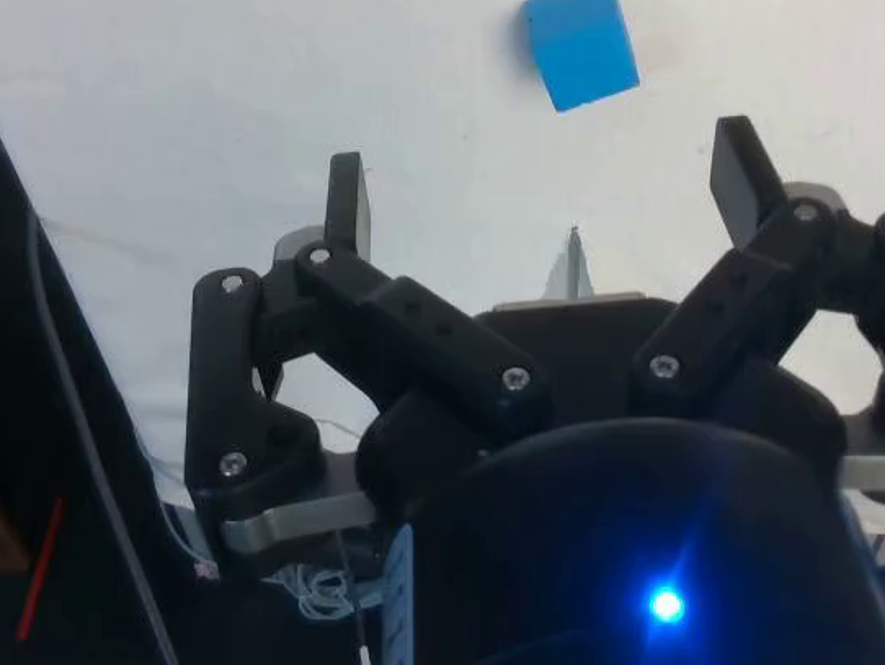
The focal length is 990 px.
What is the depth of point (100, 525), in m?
1.171
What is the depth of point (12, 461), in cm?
116.7
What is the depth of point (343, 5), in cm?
58.4
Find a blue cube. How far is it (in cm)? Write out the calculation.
Position in the image: (582, 41)
Endpoints: (535, 57), (624, 27)
Size in pixels = √((624 − 535)² + (57 − 27)²) = 94 px
Actual size ≈ 5.0 cm
Distance from the camera = focal length × actual size ÷ size in pixels = 990 × 5.0 ÷ 94 = 52.7 cm
